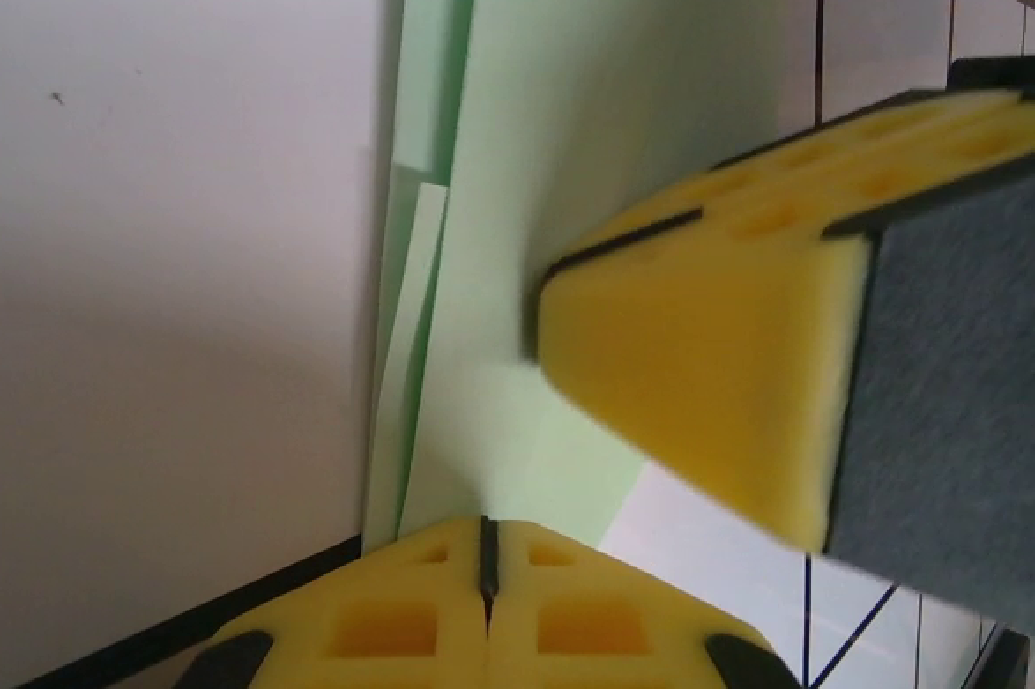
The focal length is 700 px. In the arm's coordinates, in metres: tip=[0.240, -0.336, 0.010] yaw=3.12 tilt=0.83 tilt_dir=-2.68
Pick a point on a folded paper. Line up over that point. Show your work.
Folded paper: pixel (623, 140)
Going straight down, the gripper lands at: (468, 546)
Offset right in the picture ≈ 0.033 m
Offset up in the picture ≈ 0.058 m
Picture right, in the arm's axes = (cos(yaw), sin(yaw)) = (cos(3.12), sin(3.12)) = (-1.000, 0.022)
Picture up, in the arm's axes = (-sin(yaw), cos(yaw)) = (-0.022, -1.000)
Move = offset right × picture right + offset up × picture up = 0.033 × (-1.000, 0.022) + 0.058 × (-0.022, -1.000) = (-0.034, -0.057) m
Goal = tip + move = (0.240, -0.336) + (-0.034, -0.057) = (0.206, -0.393) m
Length of the move = √((-0.034)² + (-0.057)²) = 0.066 m
Lined up before moving (within 0.02 m)? 0.066 ≥ 0.02, so no
